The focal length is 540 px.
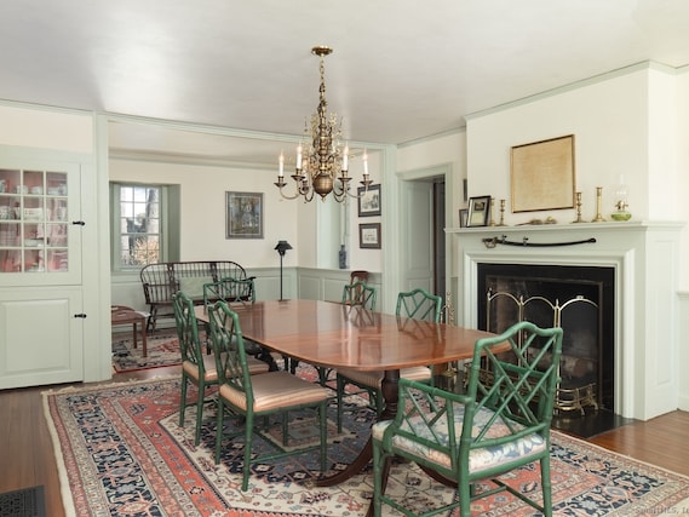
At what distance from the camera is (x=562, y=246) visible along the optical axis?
13.3ft

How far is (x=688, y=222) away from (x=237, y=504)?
3.41 meters

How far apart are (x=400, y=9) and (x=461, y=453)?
211cm

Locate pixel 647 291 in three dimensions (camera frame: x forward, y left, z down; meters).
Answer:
(3.61, -2.00, 0.22)

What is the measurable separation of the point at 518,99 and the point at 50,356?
14.5 ft

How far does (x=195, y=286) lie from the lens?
24.4ft

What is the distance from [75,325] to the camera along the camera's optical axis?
4637 millimetres

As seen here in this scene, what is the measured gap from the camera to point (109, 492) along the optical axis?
258 centimetres

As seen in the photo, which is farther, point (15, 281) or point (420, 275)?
point (420, 275)

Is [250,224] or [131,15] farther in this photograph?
[250,224]

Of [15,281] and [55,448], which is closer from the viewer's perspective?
[55,448]

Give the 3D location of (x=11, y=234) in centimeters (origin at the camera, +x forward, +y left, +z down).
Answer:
(441, 272, -20)

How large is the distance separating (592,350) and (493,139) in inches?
75.0

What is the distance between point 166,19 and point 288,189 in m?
5.79

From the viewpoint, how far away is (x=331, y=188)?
3.25 metres

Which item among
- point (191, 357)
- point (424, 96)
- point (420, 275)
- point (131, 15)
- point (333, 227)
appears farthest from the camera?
point (333, 227)

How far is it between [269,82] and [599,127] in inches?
94.0

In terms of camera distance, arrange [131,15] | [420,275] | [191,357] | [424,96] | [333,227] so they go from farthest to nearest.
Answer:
[333,227]
[420,275]
[424,96]
[191,357]
[131,15]

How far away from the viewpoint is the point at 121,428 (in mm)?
3491

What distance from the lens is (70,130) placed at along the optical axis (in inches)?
180

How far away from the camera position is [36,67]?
11.6 feet

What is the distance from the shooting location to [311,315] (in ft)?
11.8

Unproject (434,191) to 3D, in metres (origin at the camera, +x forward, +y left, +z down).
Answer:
(6.62, -1.09, -0.81)
